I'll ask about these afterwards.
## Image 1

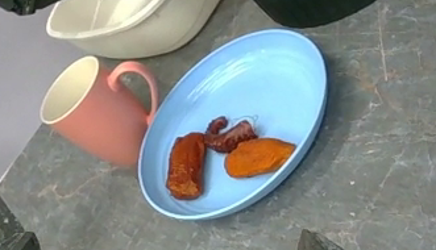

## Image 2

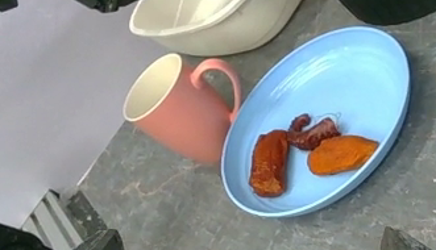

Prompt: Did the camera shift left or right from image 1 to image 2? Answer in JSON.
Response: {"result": "left"}

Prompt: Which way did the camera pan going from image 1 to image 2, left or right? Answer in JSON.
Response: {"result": "left"}

